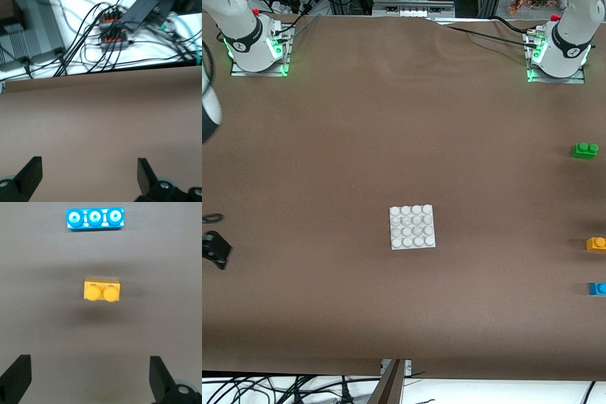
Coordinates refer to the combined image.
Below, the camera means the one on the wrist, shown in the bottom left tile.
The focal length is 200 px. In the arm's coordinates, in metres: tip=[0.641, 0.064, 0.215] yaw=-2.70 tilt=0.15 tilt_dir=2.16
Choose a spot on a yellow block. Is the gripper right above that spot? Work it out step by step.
Yellow block: at (102, 290)
Going straight down, the gripper lands at: (95, 296)
Error right in the picture ≈ 0.012 m
Error up in the picture ≈ 0.007 m
Picture right, in the arm's axes = (cos(yaw), sin(yaw)) = (cos(-2.70), sin(-2.70)) = (-0.904, -0.427)
Picture up, in the arm's axes = (-sin(yaw), cos(yaw)) = (0.427, -0.904)
Move = error right × picture right + error up × picture up = 0.012 × (-0.904, -0.427) + 0.007 × (0.427, -0.904) = (-0.008, -0.011) m
New position = tip + move = (0.641, 0.064) + (-0.008, -0.011) = (0.633, 0.053) m
Length of the move = √((-0.008)² + (-0.011)²) = 0.014 m
Lined up (within 0.02 m)? 0.014 < 0.02, so yes
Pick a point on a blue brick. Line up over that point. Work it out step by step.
Blue brick: at (94, 219)
Going straight down, the gripper lands at: (95, 296)
Error right in the picture ≈ 0.003 m
Error up in the picture ≈ 0.123 m
Picture right, in the arm's axes = (cos(yaw), sin(yaw)) = (cos(-2.70), sin(-2.70)) = (-0.904, -0.427)
Picture up, in the arm's axes = (-sin(yaw), cos(yaw)) = (0.427, -0.904)
Move = error right × picture right + error up × picture up = 0.003 × (-0.904, -0.427) + 0.123 × (0.427, -0.904) = (0.050, -0.112) m
New position = tip + move = (0.641, 0.064) + (0.050, -0.112) = (0.691, -0.048) m
Length of the move = √(0.050² + (-0.112)²) = 0.123 m
Lined up to begin with (within 0.02 m)? 0.123 ≥ 0.02, so no
